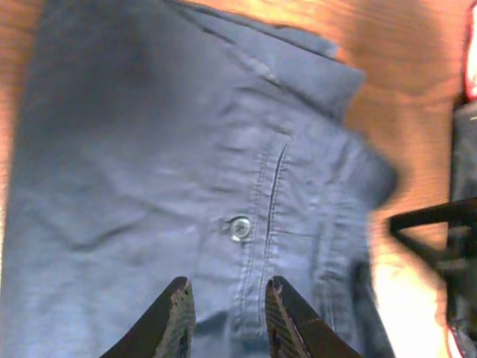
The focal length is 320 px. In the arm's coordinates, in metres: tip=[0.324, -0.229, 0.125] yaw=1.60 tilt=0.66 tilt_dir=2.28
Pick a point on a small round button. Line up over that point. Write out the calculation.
Small round button: pixel (239, 225)
Spot straight below the gripper: (122, 219)
Offset right in the image ~ 0.089 m
Offset up in the image ~ -0.013 m
Image right, in the arm's axes = (cos(yaw), sin(yaw)) = (cos(1.60), sin(1.60)) = (-0.029, 1.000)
Image up, in the arm's axes = (-sin(yaw), cos(yaw)) = (-1.000, -0.029)
Move = offset right * image right + offset up * image up = 0.089 * (-0.029, 1.000) + (-0.013) * (-1.000, -0.029) = (0.010, 0.089) m
New position = tip + move = (0.324, -0.229) + (0.010, 0.089) = (0.334, -0.140) m
Distance to move = sqrt(0.010**2 + 0.089**2) = 0.090 m
Lined up already (within 0.02 m)? 0.090 >= 0.02, so no
